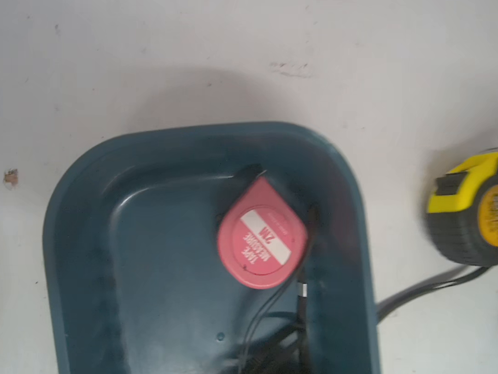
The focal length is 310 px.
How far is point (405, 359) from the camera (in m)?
0.25
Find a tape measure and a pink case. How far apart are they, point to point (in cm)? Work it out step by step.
Tape measure: at (476, 218), depth: about 21.6 cm
Pink case: at (260, 239), depth: about 20.4 cm
Offset across the image: about 15.2 cm
Depth offset = 21.6 - 20.4 = 1.2 cm
Distance = sqrt(offset across the image^2 + depth offset^2) = sqrt(15.2^2 + 1.2^2) = 15.2 cm
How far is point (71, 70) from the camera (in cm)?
21.4
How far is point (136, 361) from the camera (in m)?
0.22
